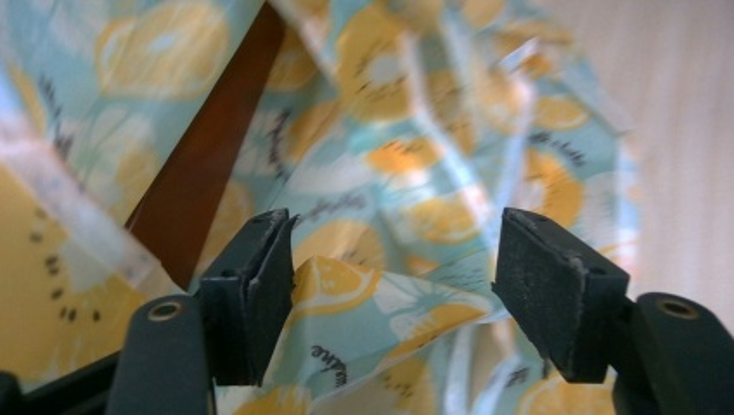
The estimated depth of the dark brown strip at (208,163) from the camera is 17.4 centimeters.
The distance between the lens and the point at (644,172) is 17.6 centimeters.
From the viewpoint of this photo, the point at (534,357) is 14.3 centimeters away.
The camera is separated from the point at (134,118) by 13.1 centimeters.
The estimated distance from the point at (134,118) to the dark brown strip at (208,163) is 4.5 centimeters.
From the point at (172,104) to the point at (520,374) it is 16.5 centimeters.
